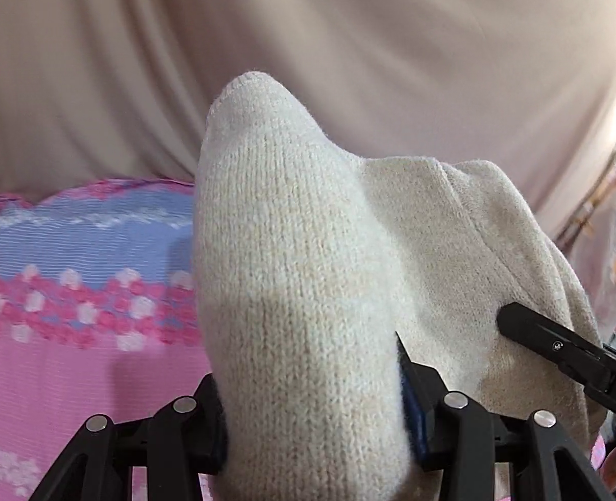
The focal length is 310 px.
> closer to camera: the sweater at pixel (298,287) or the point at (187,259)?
sweater at pixel (298,287)
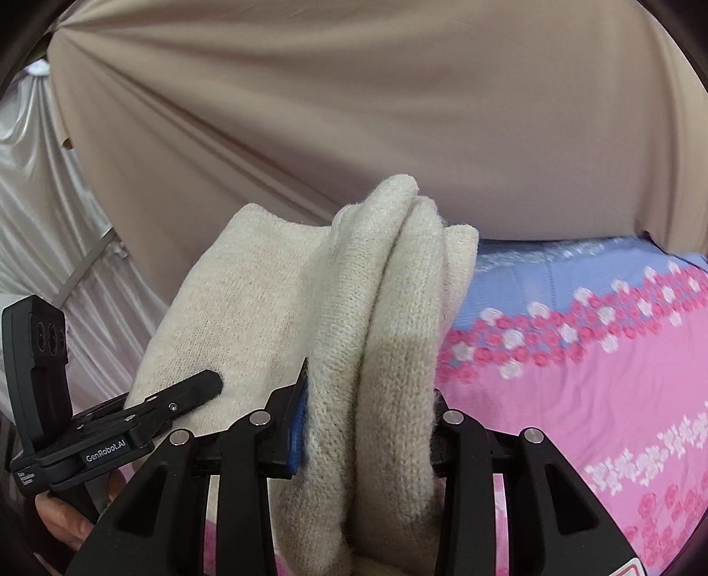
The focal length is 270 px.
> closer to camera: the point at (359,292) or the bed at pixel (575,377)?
point at (359,292)
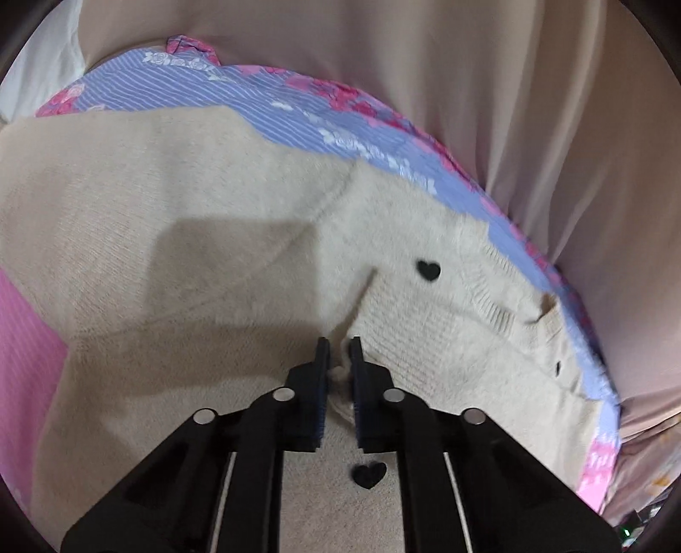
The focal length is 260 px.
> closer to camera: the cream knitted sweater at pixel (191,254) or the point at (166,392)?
point at (166,392)
